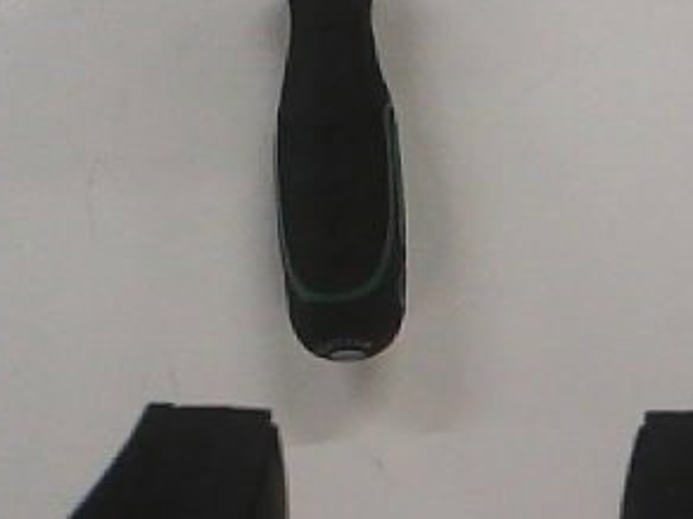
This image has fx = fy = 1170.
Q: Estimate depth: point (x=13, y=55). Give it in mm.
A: 319 mm.
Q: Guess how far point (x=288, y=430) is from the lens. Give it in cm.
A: 28.5 cm.
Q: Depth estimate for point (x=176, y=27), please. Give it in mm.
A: 317 mm.
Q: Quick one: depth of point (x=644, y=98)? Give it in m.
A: 0.298 m.
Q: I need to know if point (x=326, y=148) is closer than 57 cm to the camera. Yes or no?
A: Yes.
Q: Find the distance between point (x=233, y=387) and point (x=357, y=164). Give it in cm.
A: 6.3 cm.
